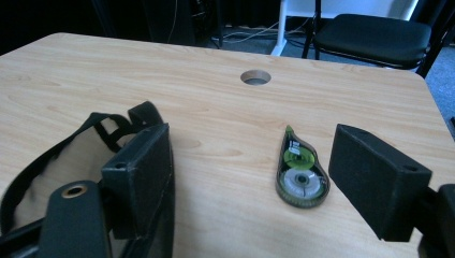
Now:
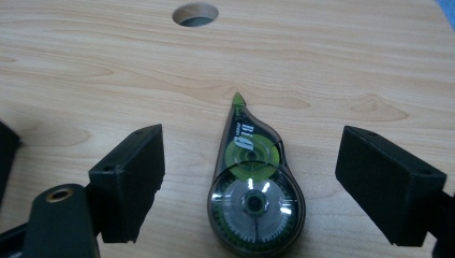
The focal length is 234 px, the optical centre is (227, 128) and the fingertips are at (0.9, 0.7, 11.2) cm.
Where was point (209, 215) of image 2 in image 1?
[277, 184]
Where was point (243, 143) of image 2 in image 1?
[294, 151]
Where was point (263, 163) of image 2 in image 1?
[305, 161]
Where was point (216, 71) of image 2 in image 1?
[272, 113]
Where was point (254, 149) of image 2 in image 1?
[300, 154]
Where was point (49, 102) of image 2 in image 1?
[173, 124]
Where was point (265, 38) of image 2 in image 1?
[303, 94]
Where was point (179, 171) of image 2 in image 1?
[256, 165]
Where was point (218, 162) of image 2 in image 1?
[280, 160]
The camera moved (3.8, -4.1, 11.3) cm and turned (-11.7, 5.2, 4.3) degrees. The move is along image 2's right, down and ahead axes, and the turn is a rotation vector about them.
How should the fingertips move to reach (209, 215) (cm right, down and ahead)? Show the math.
Same point in image 1: (277, 184)
Lens distortion: small
With the camera's turn undone = (277, 184) rotated by (11.7, -5.2, -4.3) degrees = (256, 132)
Shift in y = 132 - 215 = -83 px
Pixels from centre = 132 - 128 = 4 px
Depth = (focal length × move down - pixels from centre × move ahead) / shift = (234 × (-4.1) - 4 × 11.3) / (-83) = (-959.4 - 45.2) / (-83) = -1004.6 / (-83) = 12.1 cm
Right of the camera = (x - centre x) × depth / focal length = (209 - 227) × 12.1 / 234 = -0.9 cm
Down from the camera = (y - centre y) × depth / focal length = (215 - 128) × 12.1 / 234 = 4.5 cm
From the fingertips = (right, down, depth) - fingertips = (-0.9, 4.5, 12.1) - (0.9, 0.7, 11.2) = (-1.8, 3.8, 0.9) cm
Is that point where the fingertips would close? no
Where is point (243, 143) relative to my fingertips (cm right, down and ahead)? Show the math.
Same point in image 1: (294, 151)
Lens distortion: small
With the camera's turn undone = (294, 151) rotated by (11.7, -5.2, -4.3) degrees = (271, 99)
Shift in y = 99 - 143 = -44 px
Pixels from centre = 99 - 128 = -29 px
Depth = (focal length × move down - pixels from centre × move ahead) / shift = (234 × (-4.1) - (-29) × 11.3) / (-44) = (-959.4 - (-327.7)) / (-44) = -631.7 / (-44) = 14.4 cm
Right of the camera = (x - centre x) × depth / focal length = (243 - 227) × 14.4 / 234 = 1.0 cm
Down from the camera = (y - centre y) × depth / focal length = (143 - 128) × 14.4 / 234 = 0.9 cm
From the fingertips = (right, down, depth) - fingertips = (1.0, 0.9, 14.4) - (0.9, 0.7, 11.2) = (0.1, 0.2, 3.2) cm
Is that point where the fingertips would close? no
